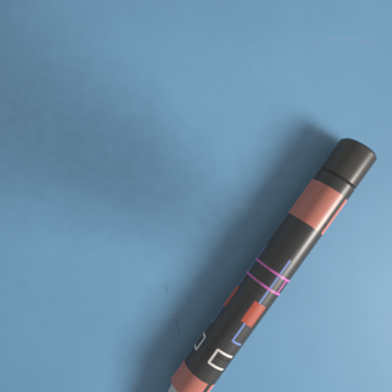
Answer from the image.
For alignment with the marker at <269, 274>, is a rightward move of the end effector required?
yes
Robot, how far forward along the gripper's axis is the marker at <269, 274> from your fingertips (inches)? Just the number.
1.1
